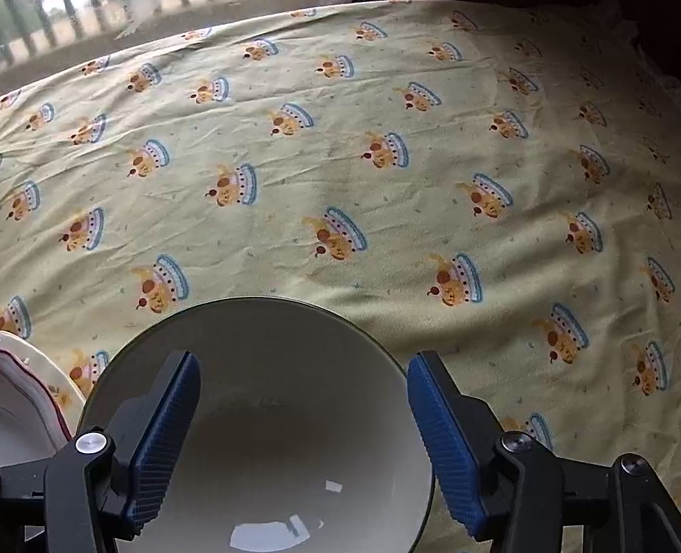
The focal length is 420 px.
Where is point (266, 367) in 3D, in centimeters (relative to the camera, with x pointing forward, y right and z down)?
(16.8, -3.0, 3.7)

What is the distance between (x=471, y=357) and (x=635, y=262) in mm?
168

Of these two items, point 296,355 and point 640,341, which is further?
point 640,341

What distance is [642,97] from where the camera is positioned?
37.8 centimetres

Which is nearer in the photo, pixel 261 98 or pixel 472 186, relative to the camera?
pixel 472 186

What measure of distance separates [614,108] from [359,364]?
41.1 centimetres

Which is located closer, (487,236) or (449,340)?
(449,340)

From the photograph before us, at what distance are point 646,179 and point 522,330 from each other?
220 millimetres

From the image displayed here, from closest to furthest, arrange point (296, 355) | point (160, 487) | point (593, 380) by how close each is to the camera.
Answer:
point (160, 487), point (296, 355), point (593, 380)

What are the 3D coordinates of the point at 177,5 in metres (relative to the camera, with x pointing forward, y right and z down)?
(0.507, -0.237, -0.406)

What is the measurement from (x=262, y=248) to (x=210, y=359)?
11.2 centimetres

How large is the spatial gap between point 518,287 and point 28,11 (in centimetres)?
71.7

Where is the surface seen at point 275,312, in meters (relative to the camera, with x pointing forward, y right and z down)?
(0.163, -0.025, 0.014)

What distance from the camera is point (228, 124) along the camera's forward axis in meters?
0.314

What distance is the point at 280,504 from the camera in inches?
6.17

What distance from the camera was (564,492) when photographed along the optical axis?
0.069 metres

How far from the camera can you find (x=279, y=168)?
0.294 metres

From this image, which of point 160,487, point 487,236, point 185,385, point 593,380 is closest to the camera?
point 160,487

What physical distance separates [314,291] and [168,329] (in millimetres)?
108

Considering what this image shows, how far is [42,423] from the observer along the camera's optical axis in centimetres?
15.6

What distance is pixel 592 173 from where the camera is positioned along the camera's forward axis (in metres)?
0.308

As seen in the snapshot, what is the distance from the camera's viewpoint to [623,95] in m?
0.375

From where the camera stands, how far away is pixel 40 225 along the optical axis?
263 millimetres
